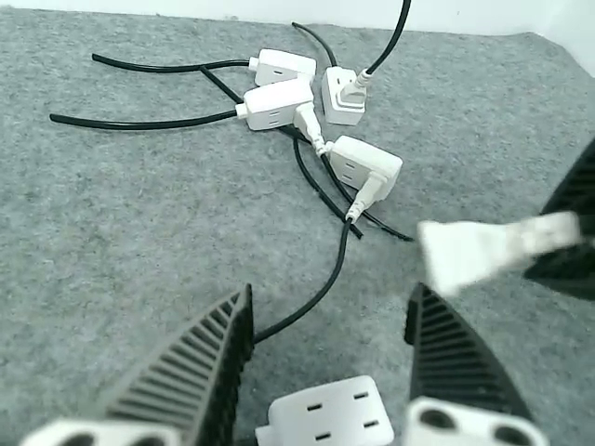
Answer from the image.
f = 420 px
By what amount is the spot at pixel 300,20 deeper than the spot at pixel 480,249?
Something like 31.9 centimetres.

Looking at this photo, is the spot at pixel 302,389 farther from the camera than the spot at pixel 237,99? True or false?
false

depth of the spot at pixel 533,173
Its depth is about 38.6 centimetres.

